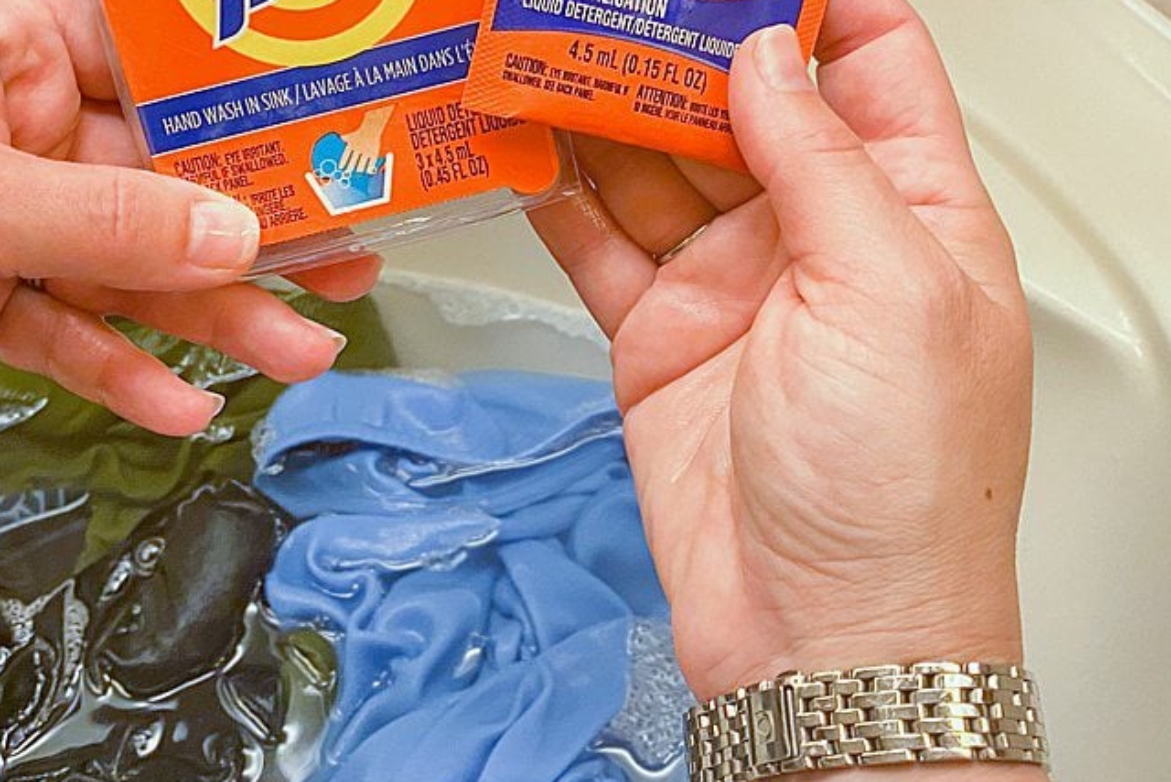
1. Camera-to-silver wristwatch range in cm? Round it. Digits only.
36
2. What's the range from the camera to point (573, 431) in cm? Round it. Digits only.
52
3. Identify the one closer to the camera: point (1080, 588) or point (890, 544).
point (890, 544)
4. dist the silver wristwatch at (864, 722) to point (890, 544) in cm? Round it. Digits only.
3
5. Say the depth of point (707, 220). I need it in cm. Round it. Digits only.
43
